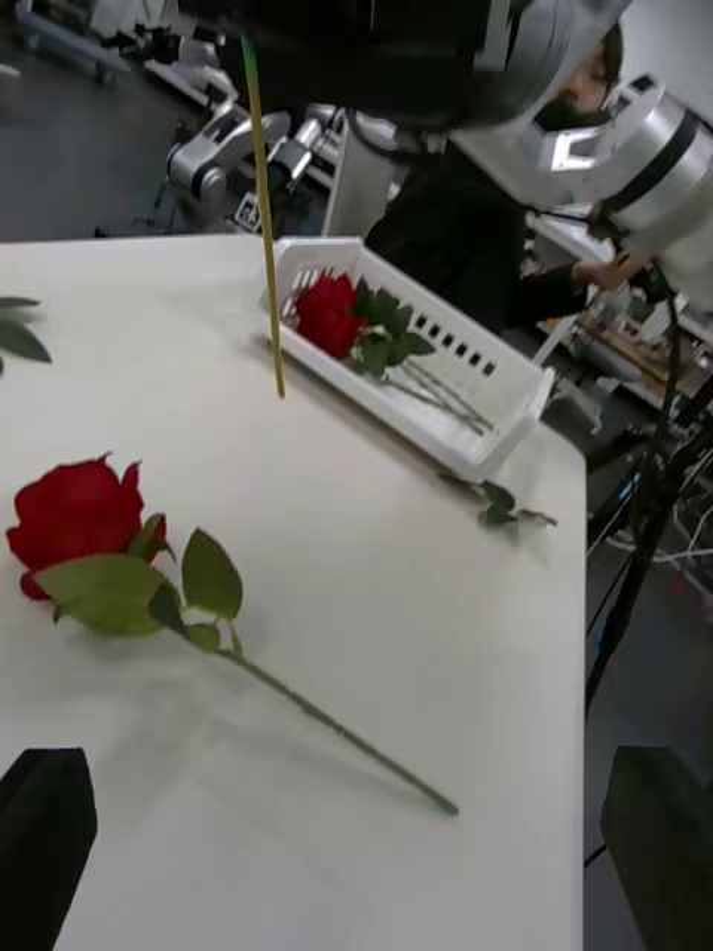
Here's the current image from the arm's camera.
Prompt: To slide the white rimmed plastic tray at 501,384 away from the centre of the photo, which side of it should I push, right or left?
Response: left

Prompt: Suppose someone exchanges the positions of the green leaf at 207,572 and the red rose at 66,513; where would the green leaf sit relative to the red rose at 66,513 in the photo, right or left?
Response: left

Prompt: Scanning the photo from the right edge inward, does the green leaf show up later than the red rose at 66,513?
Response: no

